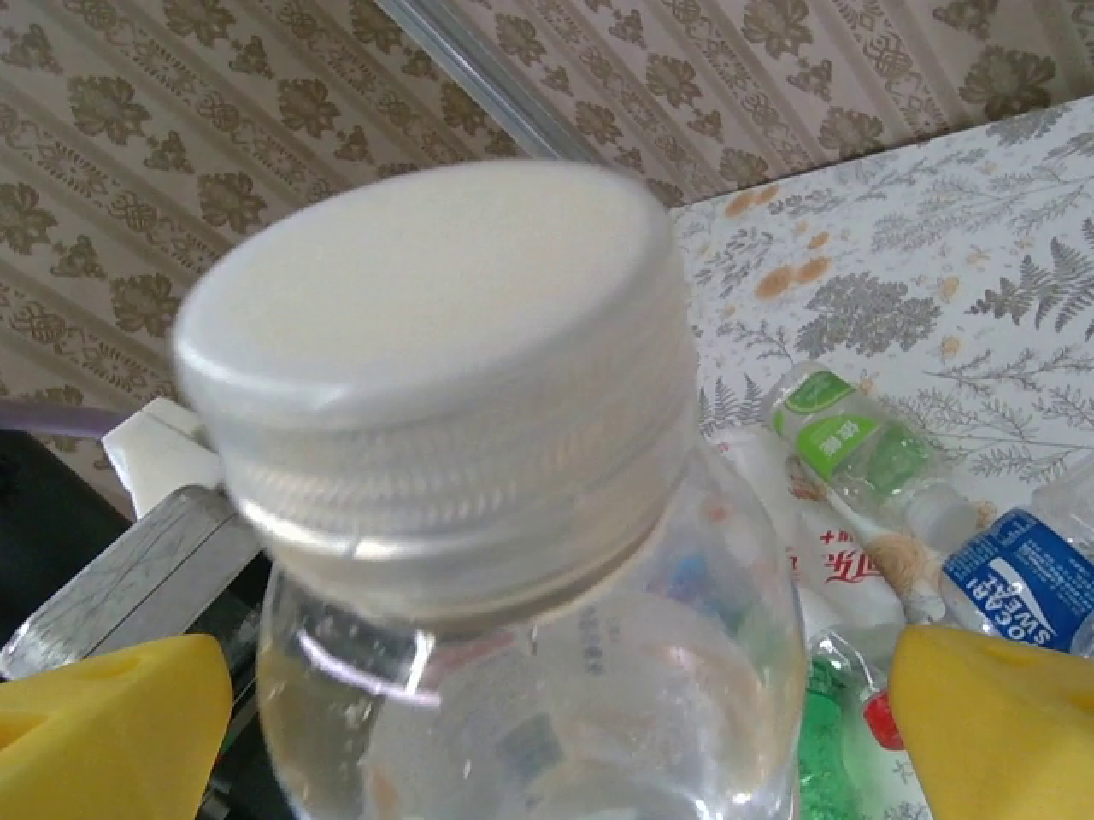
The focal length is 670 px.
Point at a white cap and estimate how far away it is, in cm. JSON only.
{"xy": [941, 516], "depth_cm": 35.3}
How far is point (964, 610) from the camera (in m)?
0.304
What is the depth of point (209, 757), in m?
0.089
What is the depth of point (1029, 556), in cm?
28.9
